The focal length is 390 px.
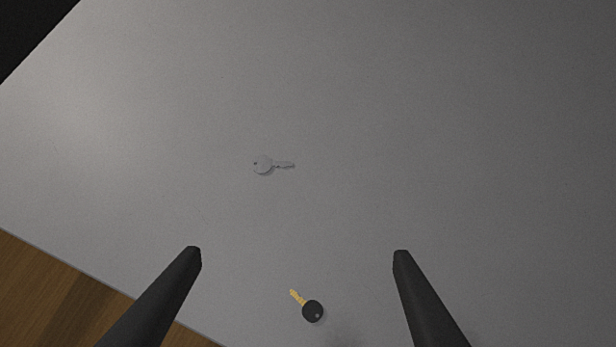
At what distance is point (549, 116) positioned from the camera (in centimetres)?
49.0

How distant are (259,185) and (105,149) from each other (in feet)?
0.639

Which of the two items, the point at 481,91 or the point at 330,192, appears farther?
the point at 481,91

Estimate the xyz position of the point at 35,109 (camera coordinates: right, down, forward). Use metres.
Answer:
(-0.347, -0.081, 0.498)

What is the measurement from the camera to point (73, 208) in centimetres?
44.4

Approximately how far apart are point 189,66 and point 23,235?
27.8 centimetres

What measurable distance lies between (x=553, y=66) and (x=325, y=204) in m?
0.364

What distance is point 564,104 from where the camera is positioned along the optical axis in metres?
0.497

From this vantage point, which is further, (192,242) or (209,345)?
(209,345)

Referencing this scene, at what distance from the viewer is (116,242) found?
1.404 feet

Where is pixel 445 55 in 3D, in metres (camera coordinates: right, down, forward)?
(0.186, -0.160, 0.530)

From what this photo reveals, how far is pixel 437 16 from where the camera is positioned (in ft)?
1.831

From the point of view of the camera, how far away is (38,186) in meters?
0.455

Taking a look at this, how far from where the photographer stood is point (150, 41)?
21.34 inches

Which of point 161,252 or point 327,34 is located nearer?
point 161,252

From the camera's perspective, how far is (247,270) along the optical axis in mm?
415

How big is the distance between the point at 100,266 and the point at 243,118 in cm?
23.2

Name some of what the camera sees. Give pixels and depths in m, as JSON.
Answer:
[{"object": "key", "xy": [309, 307], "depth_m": 0.397}]
